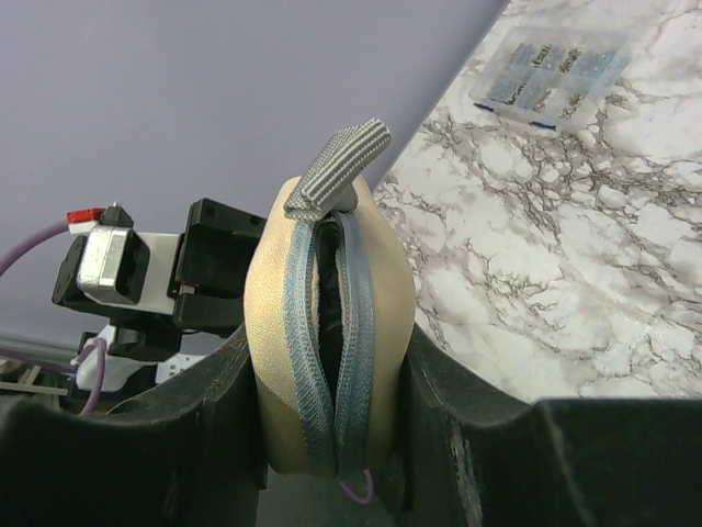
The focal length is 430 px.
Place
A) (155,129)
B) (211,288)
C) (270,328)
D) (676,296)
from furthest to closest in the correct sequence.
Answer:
(155,129) → (676,296) → (211,288) → (270,328)

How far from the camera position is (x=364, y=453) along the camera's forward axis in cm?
9.7

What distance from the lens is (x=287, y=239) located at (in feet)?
0.320

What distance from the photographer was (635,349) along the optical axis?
47.3 centimetres

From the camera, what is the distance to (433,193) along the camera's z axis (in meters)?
0.746

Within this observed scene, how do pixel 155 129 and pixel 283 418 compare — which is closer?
pixel 283 418

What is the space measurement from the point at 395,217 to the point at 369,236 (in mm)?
696

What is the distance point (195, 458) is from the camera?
0.064 m

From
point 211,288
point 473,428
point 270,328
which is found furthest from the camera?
point 211,288

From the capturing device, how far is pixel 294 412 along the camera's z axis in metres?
0.094

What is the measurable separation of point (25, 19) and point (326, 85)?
413mm

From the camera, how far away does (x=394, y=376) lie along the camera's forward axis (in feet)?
0.320

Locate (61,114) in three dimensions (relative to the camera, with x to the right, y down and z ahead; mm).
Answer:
(-396, -205, 577)

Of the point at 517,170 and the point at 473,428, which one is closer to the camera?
the point at 473,428

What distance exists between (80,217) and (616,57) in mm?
683

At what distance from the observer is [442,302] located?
2.174ft

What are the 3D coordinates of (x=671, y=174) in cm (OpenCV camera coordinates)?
(37.8, -10.9, 50.5)

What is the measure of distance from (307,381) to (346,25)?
2.426 ft

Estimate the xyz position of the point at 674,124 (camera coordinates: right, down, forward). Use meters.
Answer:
(0.392, -0.173, 0.521)

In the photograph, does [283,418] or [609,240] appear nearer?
[283,418]

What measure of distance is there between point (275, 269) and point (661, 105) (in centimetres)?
63.4

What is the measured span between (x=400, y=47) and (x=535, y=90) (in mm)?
253

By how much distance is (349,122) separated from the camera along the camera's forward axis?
79.2cm
